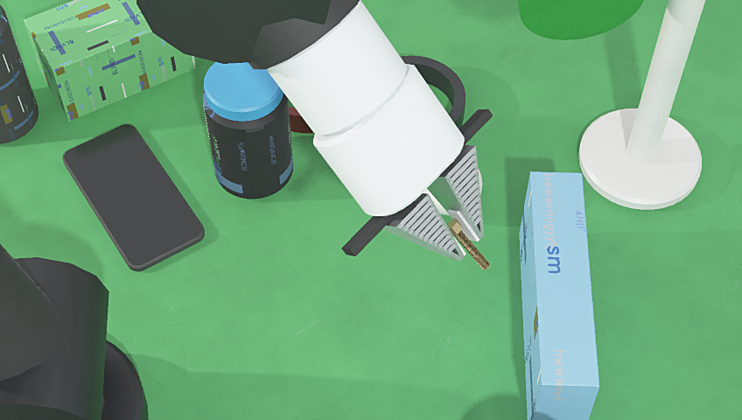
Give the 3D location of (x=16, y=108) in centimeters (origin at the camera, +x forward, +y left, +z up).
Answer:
(105.7, 30.8, 8.8)

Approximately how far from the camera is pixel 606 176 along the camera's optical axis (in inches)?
41.37

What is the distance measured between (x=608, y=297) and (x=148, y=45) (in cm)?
45.8

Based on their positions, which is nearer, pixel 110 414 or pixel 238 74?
pixel 110 414

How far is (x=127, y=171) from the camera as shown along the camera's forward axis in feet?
3.477

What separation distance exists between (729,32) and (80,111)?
61.5 cm

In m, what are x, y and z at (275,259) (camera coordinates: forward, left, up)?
(1.018, 0.080, -0.041)

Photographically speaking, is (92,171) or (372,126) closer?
(372,126)

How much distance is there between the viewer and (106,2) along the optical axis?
109.3 cm

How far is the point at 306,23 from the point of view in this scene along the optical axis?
658 millimetres

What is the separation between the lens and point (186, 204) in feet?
3.413

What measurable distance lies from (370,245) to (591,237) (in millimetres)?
188

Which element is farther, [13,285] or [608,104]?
[608,104]

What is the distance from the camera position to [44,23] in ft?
3.537

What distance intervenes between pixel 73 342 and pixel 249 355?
18.2 cm

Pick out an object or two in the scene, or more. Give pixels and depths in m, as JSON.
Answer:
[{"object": "bolt", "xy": [465, 241], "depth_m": 0.760}, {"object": "box", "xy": [557, 300], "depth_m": 0.892}]

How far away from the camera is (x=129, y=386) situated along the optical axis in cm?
91.1

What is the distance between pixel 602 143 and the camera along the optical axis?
107.2 cm
